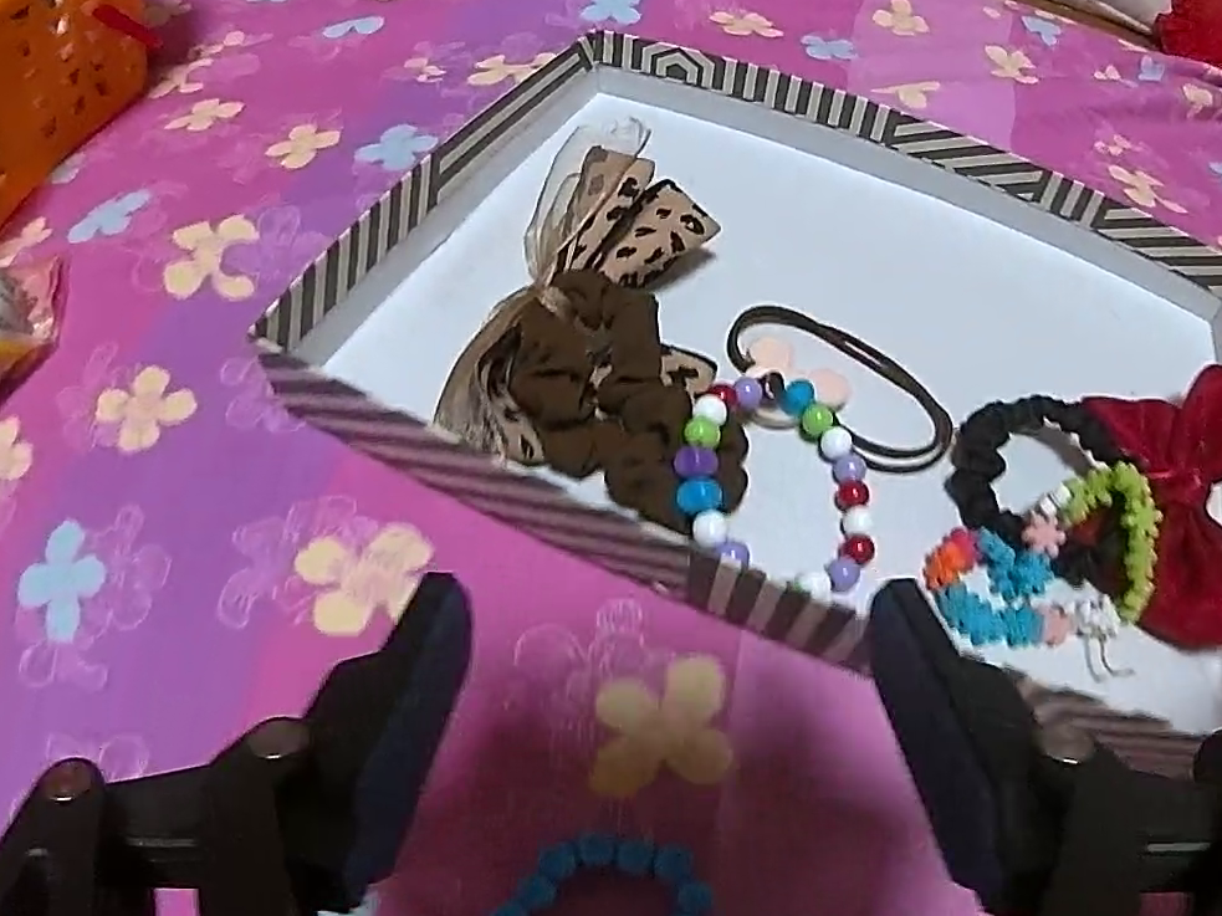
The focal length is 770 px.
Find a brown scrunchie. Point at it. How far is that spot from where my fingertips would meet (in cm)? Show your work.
Where the fingertips would meet: pixel (664, 610), depth ≈ 13.1 cm
Brown scrunchie: pixel (589, 373), depth ≈ 21.2 cm
Ahead = object depth − fingertip depth = 21.2 − 13.1 = 8.1 cm
Right of the fingertips ≈ -2.1 cm
Down from the fingertips ≈ -4.5 cm
Straight-line distance = √(ahead² + right² + down²) = √(8.1² + (-2.1)² + (-4.5)²) = 9.5 cm
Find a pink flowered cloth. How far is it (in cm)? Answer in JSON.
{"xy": [133, 569], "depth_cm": 19.2}
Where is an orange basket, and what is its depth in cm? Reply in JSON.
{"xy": [78, 8], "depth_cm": 28.3}
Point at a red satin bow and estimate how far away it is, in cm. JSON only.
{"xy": [1190, 445], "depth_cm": 22.0}
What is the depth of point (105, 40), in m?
0.316
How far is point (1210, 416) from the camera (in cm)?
22.3
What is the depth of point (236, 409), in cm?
23.4
